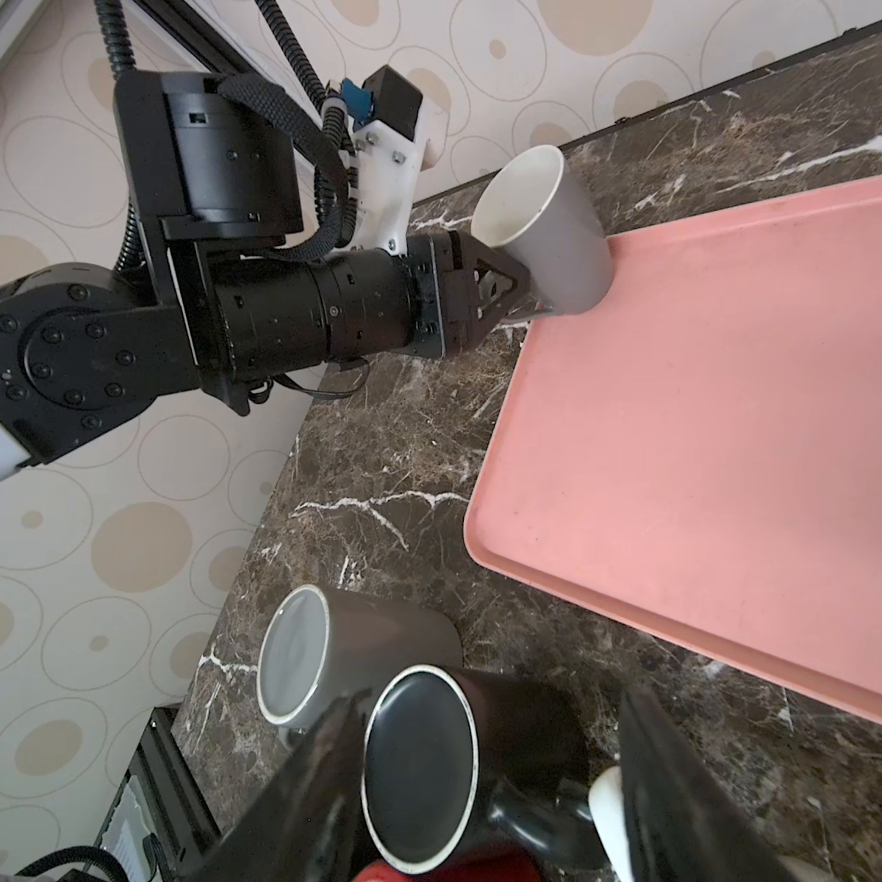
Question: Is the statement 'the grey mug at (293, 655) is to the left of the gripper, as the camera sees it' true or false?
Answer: True.

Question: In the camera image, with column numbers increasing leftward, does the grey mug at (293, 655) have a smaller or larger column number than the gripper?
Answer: Larger.

